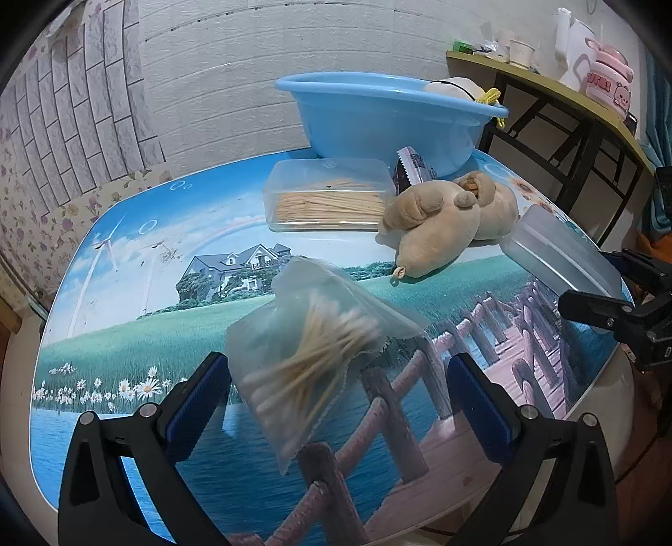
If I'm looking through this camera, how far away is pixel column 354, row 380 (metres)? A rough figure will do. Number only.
0.11
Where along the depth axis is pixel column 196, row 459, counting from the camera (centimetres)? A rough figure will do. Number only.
8
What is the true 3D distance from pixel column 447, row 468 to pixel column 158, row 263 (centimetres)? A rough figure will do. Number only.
22
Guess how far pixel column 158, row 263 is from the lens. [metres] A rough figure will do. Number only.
0.16
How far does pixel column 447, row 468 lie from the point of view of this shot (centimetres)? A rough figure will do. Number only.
8
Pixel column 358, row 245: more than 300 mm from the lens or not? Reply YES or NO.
NO
